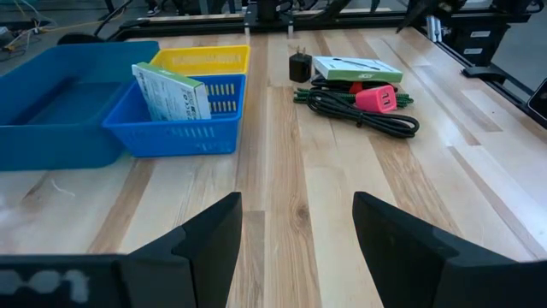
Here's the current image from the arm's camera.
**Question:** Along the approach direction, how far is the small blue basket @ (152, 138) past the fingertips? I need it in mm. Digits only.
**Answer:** 204

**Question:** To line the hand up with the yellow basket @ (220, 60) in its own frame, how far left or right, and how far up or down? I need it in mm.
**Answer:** left by 106 / up by 49

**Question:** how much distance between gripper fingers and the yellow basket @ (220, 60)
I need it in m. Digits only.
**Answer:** 0.424

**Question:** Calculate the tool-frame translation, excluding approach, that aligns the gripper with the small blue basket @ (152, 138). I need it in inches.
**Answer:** left by 5.9 / down by 1.2

